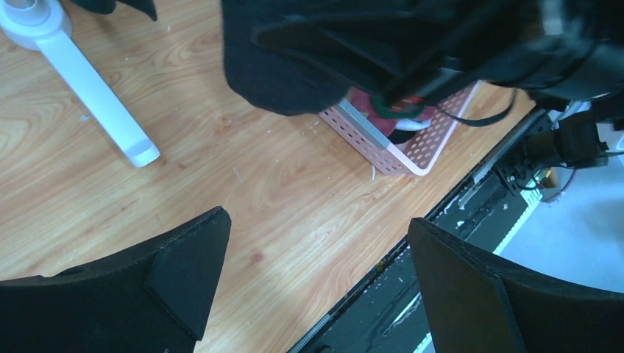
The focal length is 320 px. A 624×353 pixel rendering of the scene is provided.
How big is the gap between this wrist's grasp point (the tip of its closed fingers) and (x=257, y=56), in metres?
0.102

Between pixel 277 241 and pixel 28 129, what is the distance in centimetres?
28.9

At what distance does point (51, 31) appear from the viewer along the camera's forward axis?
319 mm

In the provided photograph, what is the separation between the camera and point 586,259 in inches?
24.63

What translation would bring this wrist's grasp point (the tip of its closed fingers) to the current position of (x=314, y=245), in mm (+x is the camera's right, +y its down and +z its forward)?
(-3, 68, 271)

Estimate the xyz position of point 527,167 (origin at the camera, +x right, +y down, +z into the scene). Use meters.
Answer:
(0.389, -0.023, 0.581)

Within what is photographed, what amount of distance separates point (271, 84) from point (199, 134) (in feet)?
0.723

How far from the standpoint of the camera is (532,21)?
0.372 feet

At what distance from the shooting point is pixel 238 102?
40.9 centimetres

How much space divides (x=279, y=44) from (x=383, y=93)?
0.065 meters

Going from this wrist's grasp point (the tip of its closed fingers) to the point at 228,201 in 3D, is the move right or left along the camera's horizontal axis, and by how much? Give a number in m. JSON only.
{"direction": "left", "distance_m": 0.108}

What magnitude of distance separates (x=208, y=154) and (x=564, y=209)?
66.9 centimetres

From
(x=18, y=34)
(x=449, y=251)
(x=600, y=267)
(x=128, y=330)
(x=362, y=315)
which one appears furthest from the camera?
(x=600, y=267)

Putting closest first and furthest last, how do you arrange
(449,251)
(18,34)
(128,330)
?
(128,330), (449,251), (18,34)

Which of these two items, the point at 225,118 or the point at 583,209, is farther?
the point at 583,209

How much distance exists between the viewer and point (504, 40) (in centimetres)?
13.0

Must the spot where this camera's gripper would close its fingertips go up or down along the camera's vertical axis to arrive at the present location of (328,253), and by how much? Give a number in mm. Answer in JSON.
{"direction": "down", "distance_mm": 80}

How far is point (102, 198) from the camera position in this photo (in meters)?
0.338

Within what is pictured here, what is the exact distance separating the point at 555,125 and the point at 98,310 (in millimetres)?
799

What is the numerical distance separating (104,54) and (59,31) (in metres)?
0.042

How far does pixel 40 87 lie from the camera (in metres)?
0.331

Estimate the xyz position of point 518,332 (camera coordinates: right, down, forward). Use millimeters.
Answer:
(43, 32, 66)

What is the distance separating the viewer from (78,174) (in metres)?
0.333

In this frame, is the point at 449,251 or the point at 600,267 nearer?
the point at 449,251

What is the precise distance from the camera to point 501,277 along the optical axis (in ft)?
0.252

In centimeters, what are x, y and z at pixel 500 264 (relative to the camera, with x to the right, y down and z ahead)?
(5.1, 2.4, 8.8)

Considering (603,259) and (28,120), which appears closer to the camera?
(28,120)
